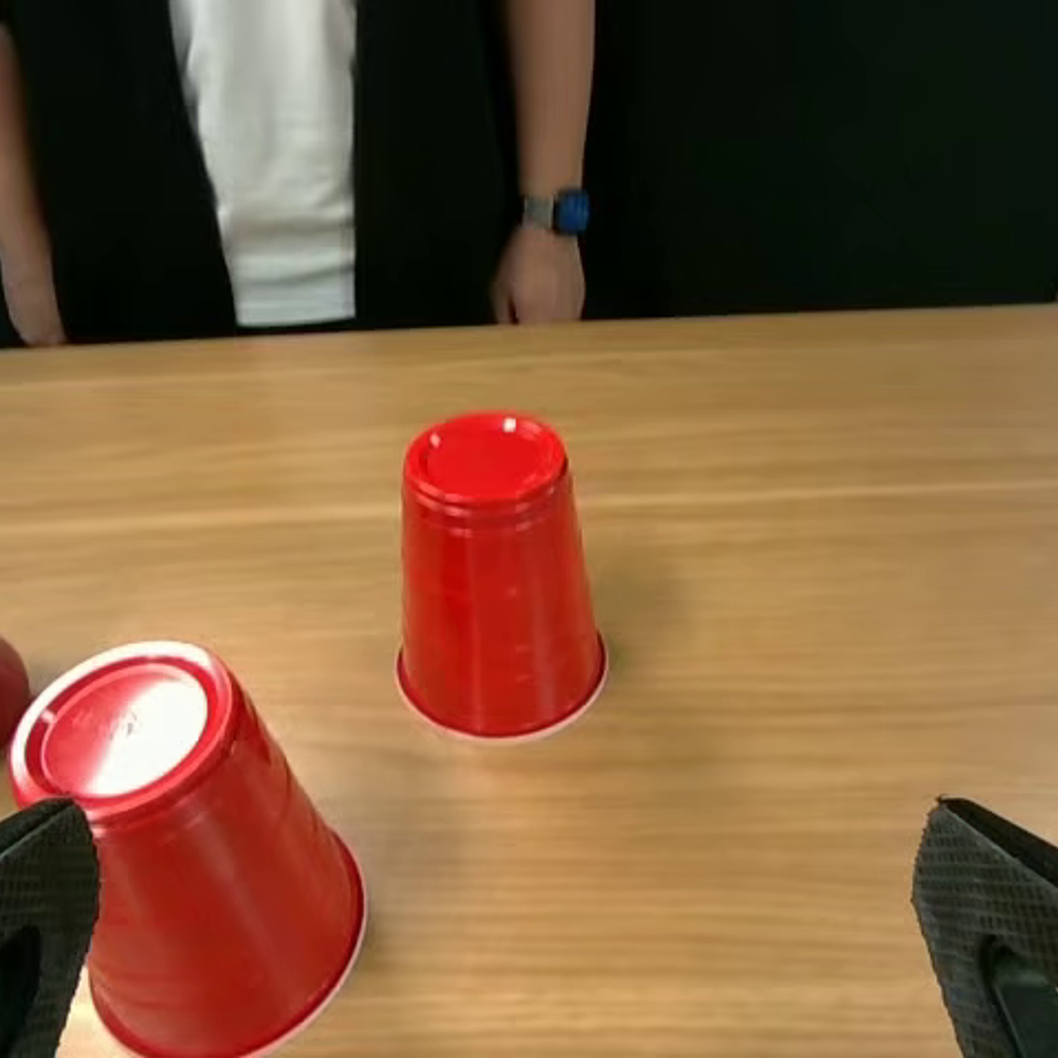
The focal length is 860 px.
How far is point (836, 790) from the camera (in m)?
0.334
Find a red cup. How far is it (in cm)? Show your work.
Location: (503, 649)
Edges: (502, 413), (502, 737)
Size in pixels = 737 - 413 = 324 px
Actual size ≈ 13.5 cm
Depth = focal length * actual size / size in pixels = 860 * 13.5 / 324 = 35.8 cm
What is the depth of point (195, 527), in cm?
49.1
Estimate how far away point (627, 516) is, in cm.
47.6
